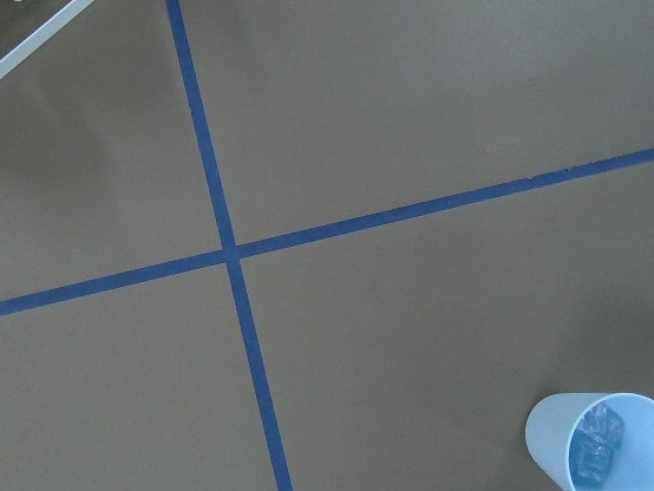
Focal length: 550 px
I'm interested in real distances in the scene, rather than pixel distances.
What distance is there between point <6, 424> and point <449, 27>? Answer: 16.9 inches
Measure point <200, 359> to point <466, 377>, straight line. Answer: 7.4 inches
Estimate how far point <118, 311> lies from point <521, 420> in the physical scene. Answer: 11.6 inches
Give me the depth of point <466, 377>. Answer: 15.3 inches
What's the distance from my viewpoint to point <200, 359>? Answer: 15.0 inches
